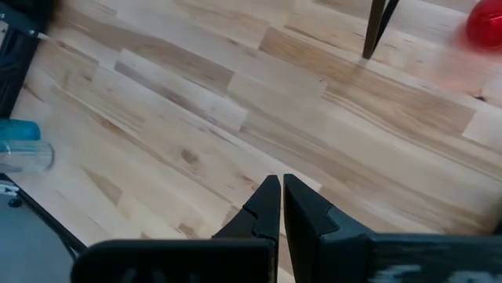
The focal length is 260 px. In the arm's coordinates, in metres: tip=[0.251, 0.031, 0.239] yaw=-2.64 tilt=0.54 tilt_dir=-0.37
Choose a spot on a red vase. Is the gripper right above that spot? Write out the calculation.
Red vase: pixel (485, 18)
Where the gripper would land: (331, 164)
Gap right in the image ≈ 0.161 m
Gap up in the image ≈ 0.158 m
Image right, in the arm's axes = (cos(yaw), sin(yaw)) = (cos(-2.64), sin(-2.64)) = (-0.877, -0.481)
Image up, in the arm's axes = (-sin(yaw), cos(yaw)) = (0.481, -0.877)
Move = gap right × image right + gap up × image up = 0.161 × (-0.877, -0.481) + 0.158 × (0.481, -0.877) = (-0.065, -0.216) m
Target = tip + move = (0.251, 0.031) + (-0.065, -0.216) = (0.186, -0.185) m
Length of the move = √((-0.065)² + (-0.216)²) = 0.226 m
Lined up (within 0.02 m)? 0.226 ≥ 0.02, so no
